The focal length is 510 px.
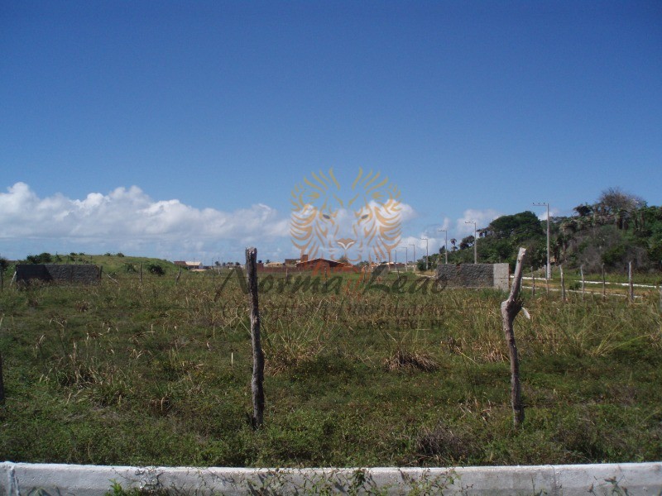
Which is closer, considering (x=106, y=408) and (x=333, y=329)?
(x=106, y=408)

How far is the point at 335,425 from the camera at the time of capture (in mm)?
4430

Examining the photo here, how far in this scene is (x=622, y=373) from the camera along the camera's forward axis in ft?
20.3

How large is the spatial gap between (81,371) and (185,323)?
10.1ft

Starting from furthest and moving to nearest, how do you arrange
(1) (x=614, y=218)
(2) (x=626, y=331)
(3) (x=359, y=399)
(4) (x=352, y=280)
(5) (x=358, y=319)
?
1. (1) (x=614, y=218)
2. (4) (x=352, y=280)
3. (5) (x=358, y=319)
4. (2) (x=626, y=331)
5. (3) (x=359, y=399)

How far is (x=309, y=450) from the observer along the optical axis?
12.7ft

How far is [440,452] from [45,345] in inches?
232

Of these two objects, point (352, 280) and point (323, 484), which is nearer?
point (323, 484)

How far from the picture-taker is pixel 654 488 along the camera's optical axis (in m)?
3.24

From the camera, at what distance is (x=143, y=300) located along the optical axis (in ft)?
37.1

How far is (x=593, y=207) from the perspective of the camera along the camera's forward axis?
48125 mm

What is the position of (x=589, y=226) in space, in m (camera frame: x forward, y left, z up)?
(44.38, -22.47, 1.91)

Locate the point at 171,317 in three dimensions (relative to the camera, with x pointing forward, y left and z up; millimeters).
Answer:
(9602, 2994, -1299)

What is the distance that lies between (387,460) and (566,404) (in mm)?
2211

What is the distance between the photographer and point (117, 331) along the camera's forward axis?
8305 millimetres

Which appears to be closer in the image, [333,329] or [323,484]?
[323,484]

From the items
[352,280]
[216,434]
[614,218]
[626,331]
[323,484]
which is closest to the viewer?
[323,484]

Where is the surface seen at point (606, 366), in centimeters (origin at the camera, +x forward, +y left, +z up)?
(645, -348, -150)

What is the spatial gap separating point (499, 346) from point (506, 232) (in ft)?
183

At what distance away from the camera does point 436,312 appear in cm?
1012

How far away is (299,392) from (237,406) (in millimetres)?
1016

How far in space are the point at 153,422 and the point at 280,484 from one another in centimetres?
195

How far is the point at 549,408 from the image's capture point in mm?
4910
